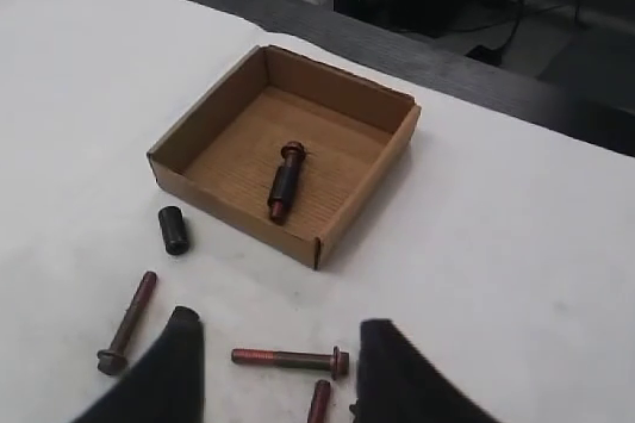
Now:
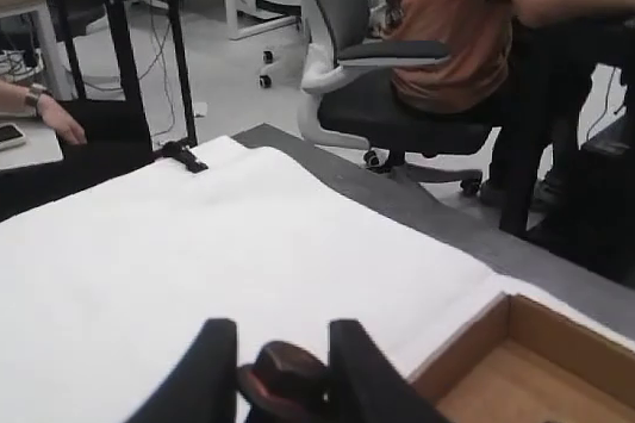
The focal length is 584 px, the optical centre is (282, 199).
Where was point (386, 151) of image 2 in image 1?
out of view
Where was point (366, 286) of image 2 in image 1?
[148, 62]
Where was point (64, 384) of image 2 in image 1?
out of view
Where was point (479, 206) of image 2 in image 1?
out of view
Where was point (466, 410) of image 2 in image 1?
[230, 148]
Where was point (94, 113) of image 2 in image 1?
out of view
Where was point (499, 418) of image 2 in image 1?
[256, 149]
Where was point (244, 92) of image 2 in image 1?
out of view
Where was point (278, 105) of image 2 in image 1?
out of view
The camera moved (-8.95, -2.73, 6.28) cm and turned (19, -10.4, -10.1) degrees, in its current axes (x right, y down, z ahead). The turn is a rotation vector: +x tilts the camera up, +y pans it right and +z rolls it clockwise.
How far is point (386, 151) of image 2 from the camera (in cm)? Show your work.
In image 1: out of view, so can't triangulate
Depth ≈ 186.3 cm
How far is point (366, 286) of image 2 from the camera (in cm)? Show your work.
In image 1: (148, 62)
Lens distortion: small
Corrected for the turn = (148, 62) rotated by (-19, 10.4, 10.1) degrees = (267, 248)
Parallax in x = 267 - 366 = -99 px
Pixels from centre = 267 - 282 = -15 px
Depth = (focal length · move right - pixels from centre · move ahead) / parallax = (584 · (-8.95) - (-15) · 6.28) / (-99) = (-5226.8 - (-94.2)) / (-99) = -5132.6 / (-99) = 51.8 cm
